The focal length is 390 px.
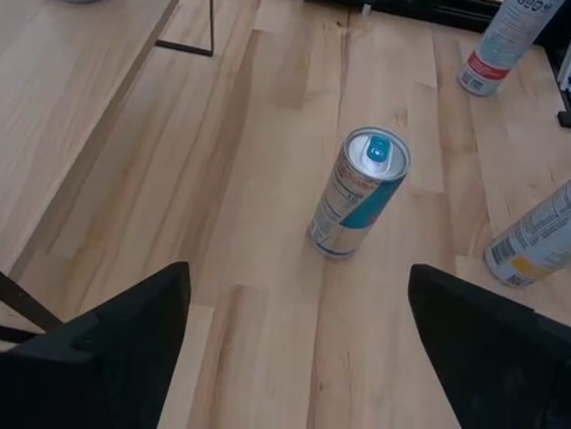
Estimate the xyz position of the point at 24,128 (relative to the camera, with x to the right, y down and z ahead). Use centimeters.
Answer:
(-16.6, -5.5, 23.8)

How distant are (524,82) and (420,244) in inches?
14.46

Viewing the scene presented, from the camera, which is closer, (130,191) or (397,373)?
(397,373)

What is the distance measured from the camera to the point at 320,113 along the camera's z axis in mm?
494

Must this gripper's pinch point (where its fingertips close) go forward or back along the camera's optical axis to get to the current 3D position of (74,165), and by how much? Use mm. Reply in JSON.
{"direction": "forward", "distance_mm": 123}

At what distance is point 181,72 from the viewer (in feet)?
1.64

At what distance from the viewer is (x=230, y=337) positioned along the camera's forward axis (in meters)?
0.33

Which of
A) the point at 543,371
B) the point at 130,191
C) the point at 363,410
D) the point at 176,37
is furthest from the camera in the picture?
the point at 176,37

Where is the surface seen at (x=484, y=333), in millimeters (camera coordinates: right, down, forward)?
(39, 23, 77)

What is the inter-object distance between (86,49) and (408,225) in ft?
1.13

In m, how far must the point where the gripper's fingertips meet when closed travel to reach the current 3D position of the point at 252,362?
0.24

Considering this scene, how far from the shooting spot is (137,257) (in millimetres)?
358

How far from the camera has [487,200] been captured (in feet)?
1.50

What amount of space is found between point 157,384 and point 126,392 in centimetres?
1.4

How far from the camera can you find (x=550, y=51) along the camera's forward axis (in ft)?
2.12

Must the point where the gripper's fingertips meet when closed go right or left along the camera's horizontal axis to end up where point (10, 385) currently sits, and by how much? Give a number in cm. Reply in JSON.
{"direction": "left", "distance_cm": 3.8}

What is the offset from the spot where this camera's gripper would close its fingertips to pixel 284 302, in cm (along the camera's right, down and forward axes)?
(-0.8, 6.1, 24.8)

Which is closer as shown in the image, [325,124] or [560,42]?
[325,124]

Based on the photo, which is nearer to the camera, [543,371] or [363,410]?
[543,371]

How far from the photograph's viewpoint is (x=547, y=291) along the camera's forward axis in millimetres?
405

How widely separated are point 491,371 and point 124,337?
0.07 metres

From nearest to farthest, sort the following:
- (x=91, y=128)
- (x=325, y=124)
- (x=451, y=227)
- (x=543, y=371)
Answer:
(x=543, y=371) < (x=91, y=128) < (x=451, y=227) < (x=325, y=124)

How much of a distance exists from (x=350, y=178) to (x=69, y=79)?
21.2cm

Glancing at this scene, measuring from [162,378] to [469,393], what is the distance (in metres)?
0.07

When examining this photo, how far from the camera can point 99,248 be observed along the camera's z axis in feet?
1.17

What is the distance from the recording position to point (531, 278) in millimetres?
376

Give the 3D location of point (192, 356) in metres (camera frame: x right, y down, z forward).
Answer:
(-0.079, 0.120, 0.320)
